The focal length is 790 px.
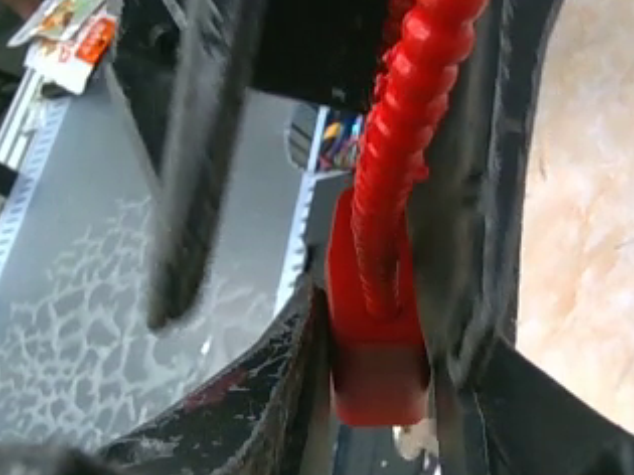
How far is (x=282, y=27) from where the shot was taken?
0.150 metres

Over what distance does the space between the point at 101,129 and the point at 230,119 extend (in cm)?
66.7

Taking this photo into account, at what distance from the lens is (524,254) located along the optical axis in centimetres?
39.3

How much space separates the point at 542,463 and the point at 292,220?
0.479 meters

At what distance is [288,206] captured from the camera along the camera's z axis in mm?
520

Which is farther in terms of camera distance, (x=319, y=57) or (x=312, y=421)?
(x=319, y=57)

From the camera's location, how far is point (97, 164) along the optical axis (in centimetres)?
70.5

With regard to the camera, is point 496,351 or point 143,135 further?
point 143,135

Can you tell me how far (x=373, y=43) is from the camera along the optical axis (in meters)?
0.151

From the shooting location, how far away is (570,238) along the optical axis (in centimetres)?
37.9

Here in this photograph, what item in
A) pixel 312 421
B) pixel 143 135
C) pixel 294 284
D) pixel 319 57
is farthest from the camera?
pixel 294 284

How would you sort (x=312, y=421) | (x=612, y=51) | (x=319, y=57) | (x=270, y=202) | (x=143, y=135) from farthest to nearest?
(x=270, y=202) > (x=612, y=51) > (x=319, y=57) > (x=143, y=135) > (x=312, y=421)

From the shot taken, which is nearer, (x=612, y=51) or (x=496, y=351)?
(x=496, y=351)

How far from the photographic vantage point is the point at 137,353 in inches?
21.74

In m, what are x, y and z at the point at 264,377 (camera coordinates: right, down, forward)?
(-0.006, 0.017, 0.099)

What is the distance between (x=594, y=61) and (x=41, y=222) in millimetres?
504

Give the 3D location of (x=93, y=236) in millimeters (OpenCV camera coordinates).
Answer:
(-176, -2, 653)

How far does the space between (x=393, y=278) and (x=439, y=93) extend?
0.092 feet

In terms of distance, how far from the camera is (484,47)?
0.096 meters

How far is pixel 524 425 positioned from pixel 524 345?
0.300 meters

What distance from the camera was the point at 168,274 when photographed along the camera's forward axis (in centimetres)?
8.4

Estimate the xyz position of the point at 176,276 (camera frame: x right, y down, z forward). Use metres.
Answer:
(-0.014, 0.004, 0.084)
